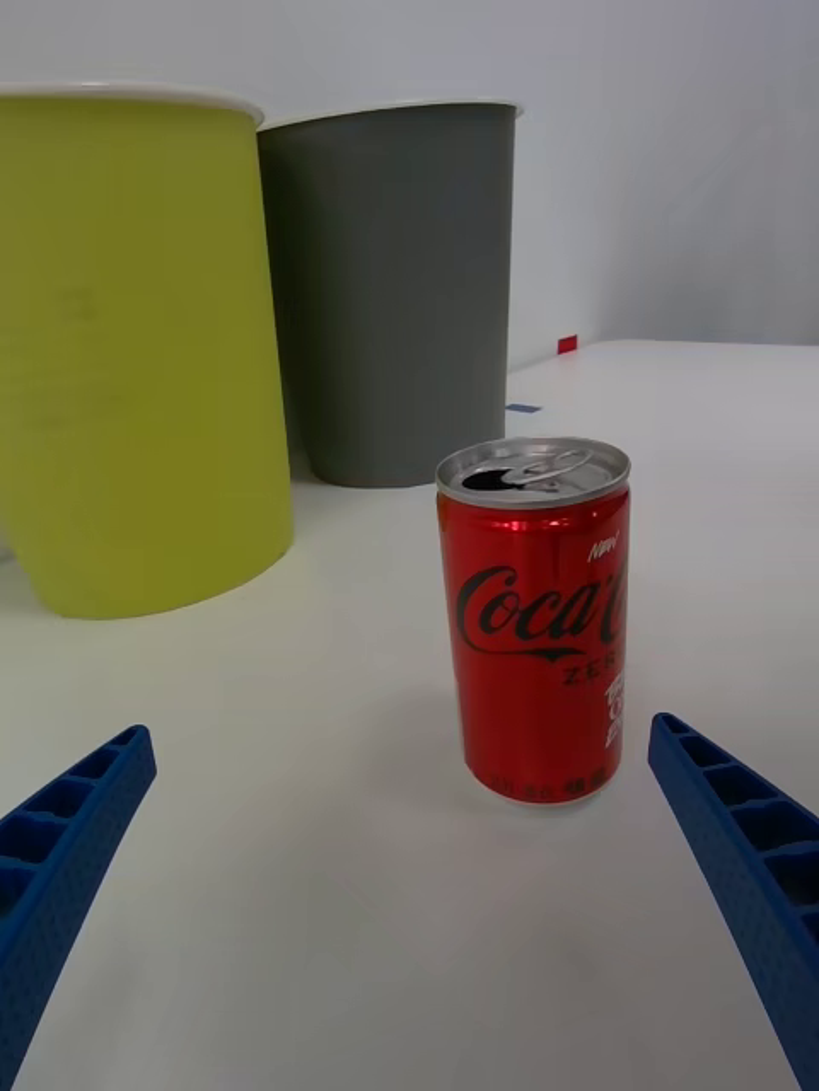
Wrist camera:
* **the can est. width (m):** 0.049
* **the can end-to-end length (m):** 0.109
